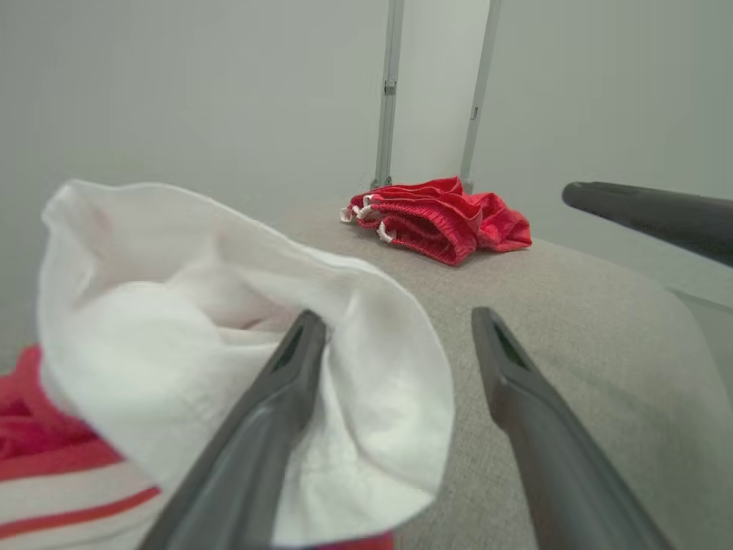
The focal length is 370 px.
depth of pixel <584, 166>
Around 985 millimeters.
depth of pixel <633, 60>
Around 854 millimeters.
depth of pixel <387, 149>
Around 1176 millimeters.
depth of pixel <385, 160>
Around 1182 millimeters.
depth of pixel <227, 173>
Around 760 millimeters.
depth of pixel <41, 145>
Around 515 millimeters.
